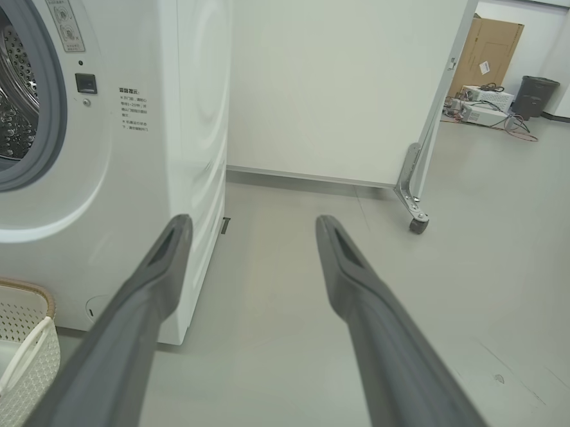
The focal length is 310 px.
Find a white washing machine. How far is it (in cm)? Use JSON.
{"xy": [8, 201], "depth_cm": 43.9}
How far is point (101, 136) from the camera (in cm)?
37.1
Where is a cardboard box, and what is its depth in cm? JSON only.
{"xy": [494, 36], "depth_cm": 231.3}
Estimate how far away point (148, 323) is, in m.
0.075
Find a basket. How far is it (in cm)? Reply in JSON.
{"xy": [2, 307], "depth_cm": 50.6}
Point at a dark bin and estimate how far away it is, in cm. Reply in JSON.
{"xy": [537, 88], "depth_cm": 227.9}
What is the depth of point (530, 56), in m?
2.377
